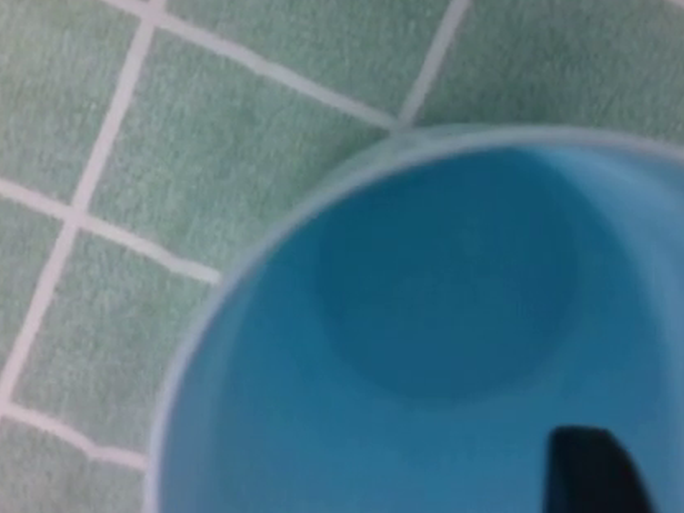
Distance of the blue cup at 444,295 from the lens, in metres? approx. 0.193 metres
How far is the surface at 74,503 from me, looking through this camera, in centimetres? approx. 20.4 centimetres
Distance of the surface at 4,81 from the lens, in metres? approx. 0.181 metres
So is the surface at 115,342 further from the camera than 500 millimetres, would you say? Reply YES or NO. NO
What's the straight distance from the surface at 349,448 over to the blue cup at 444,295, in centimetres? approx. 3.7 centimetres
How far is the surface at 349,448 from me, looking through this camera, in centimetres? approx. 17.3 centimetres
